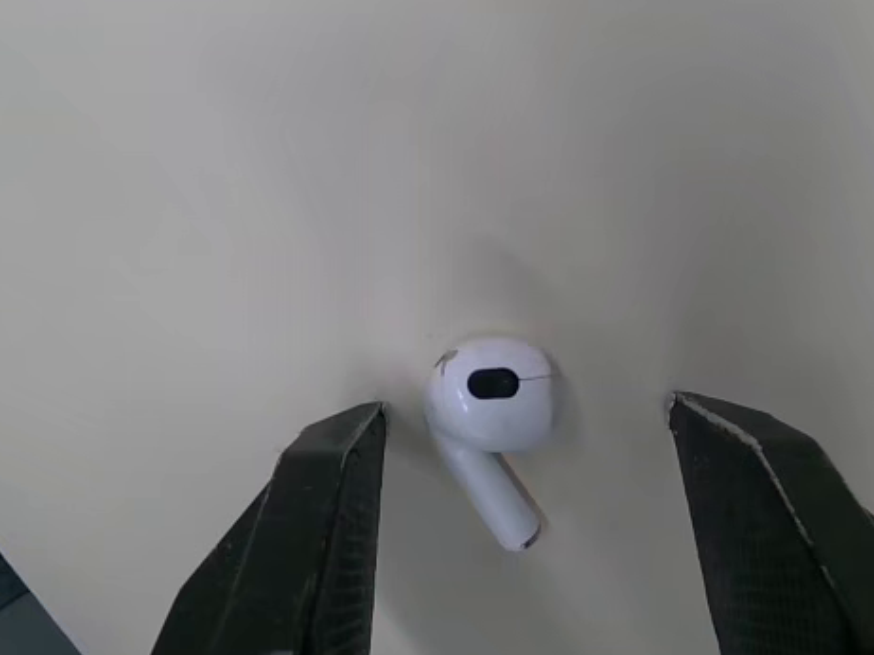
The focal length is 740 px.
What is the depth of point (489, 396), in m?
0.097
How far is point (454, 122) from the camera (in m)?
0.094
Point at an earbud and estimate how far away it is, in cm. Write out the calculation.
Position in the image: (490, 402)
Opposite edges: (489, 339), (489, 529)
Size in pixels = 529 - 339 = 190 px
Actual size: about 2.7 cm
Depth = focal length * actual size / size in pixels = 740 * 2.7 / 190 = 10.5 cm
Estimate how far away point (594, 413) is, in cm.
10.3
